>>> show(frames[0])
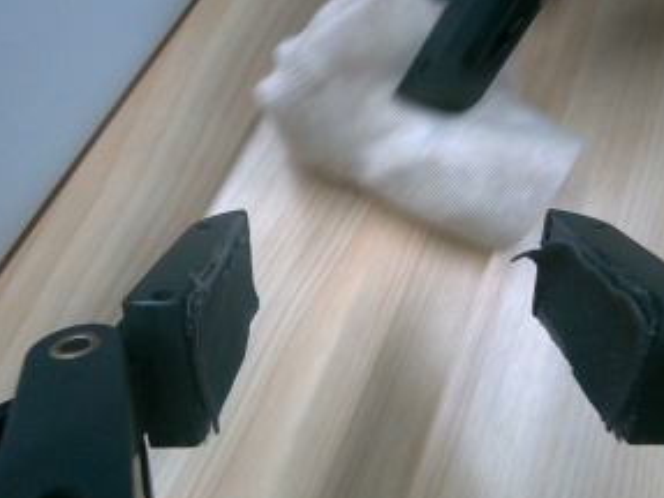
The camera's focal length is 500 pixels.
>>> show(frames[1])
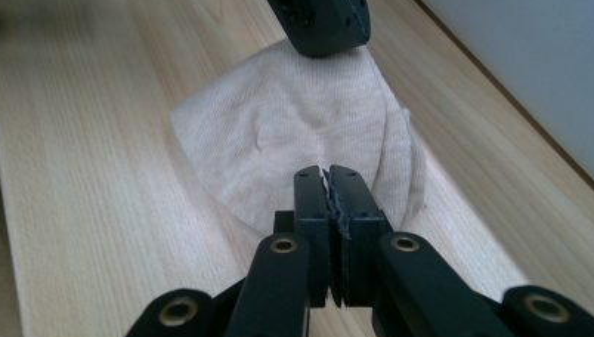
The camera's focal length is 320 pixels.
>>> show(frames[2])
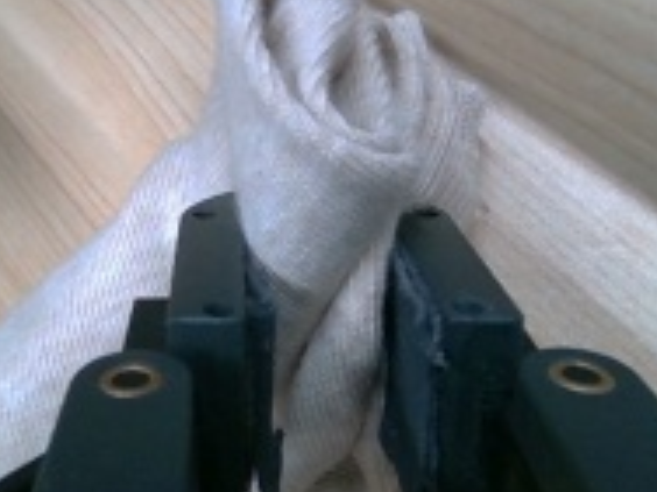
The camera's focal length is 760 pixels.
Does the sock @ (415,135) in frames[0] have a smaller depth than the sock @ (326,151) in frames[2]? Nope
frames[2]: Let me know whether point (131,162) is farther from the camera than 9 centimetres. Yep
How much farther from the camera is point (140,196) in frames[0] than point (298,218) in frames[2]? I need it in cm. 7.0
